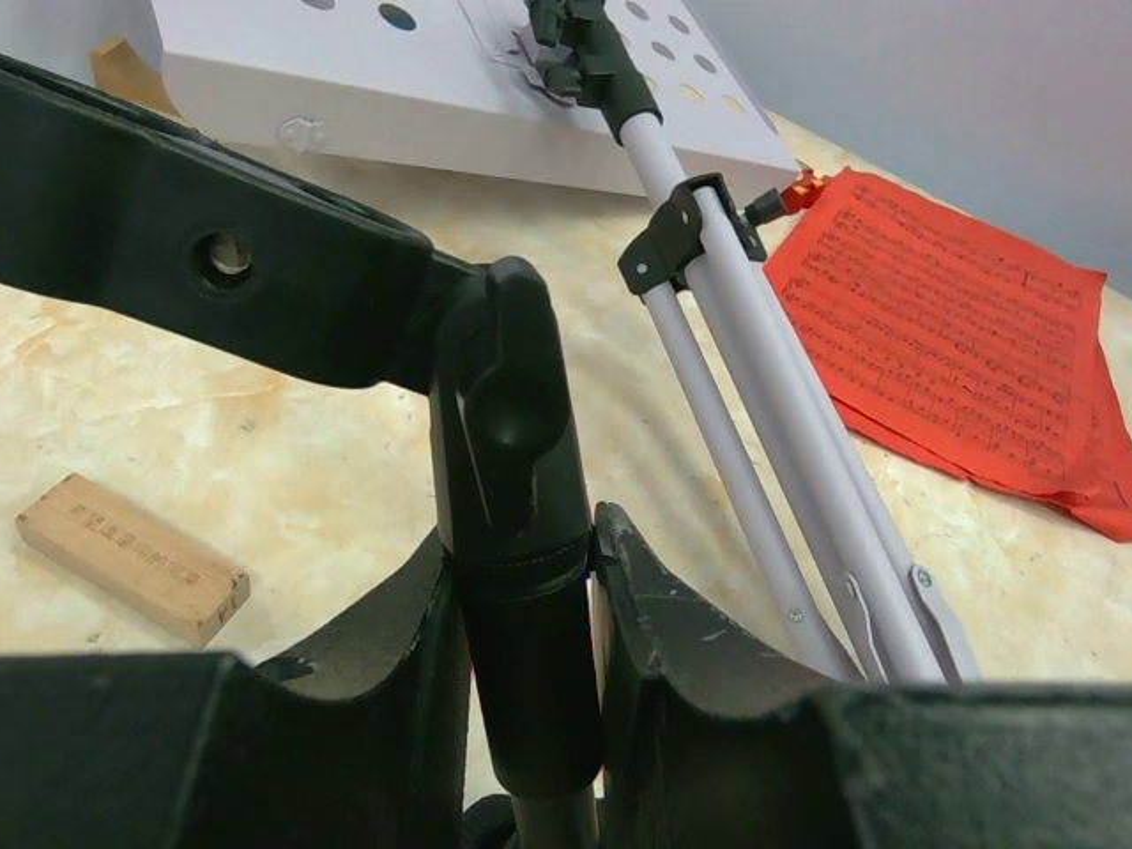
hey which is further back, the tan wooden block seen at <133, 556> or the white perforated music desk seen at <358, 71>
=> white perforated music desk
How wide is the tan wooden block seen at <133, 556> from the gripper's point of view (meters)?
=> 0.028
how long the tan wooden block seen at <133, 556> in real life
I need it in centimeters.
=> 7.8
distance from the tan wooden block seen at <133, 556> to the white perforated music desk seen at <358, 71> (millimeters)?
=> 224
